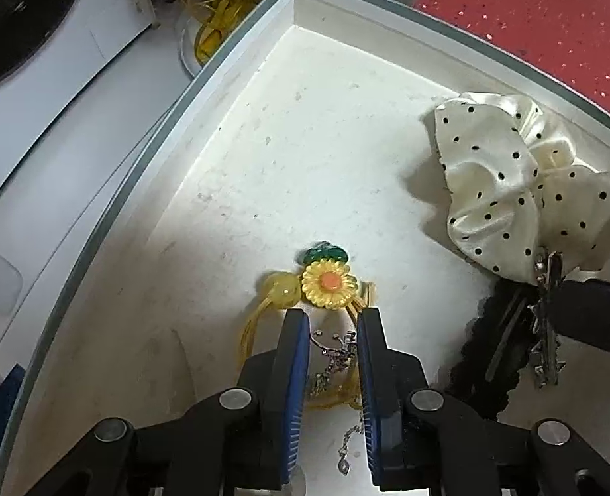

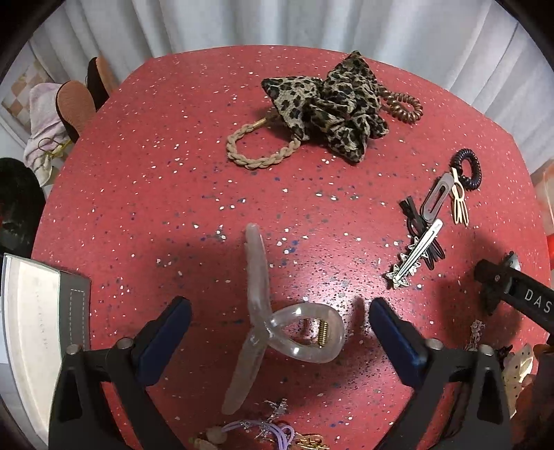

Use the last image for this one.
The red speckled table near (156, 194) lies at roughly 14.4 cm from the camera.
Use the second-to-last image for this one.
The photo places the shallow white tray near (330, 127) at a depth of 17.1 cm.
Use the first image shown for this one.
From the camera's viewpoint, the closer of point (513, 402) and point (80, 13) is point (513, 402).
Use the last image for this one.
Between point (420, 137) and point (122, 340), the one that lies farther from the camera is point (420, 137).
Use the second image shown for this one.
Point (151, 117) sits 17.5 cm from the camera.
